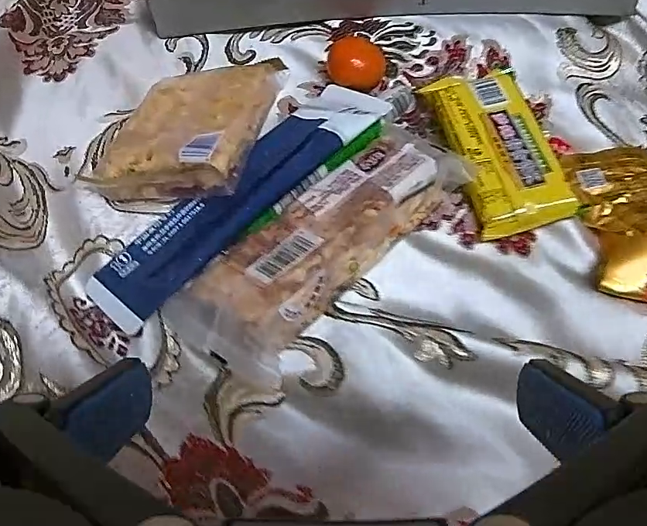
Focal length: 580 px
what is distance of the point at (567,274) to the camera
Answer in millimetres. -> Maybe 263 millimetres.
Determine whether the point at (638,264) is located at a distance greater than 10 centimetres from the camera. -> Yes.
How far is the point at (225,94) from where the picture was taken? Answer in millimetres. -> I'd say 289 millimetres.
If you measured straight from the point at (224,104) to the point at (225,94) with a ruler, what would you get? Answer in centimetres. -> roughly 0.9 centimetres
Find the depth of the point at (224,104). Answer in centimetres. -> About 28.3 centimetres.
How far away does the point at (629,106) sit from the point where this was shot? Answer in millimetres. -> Looks like 327 millimetres.
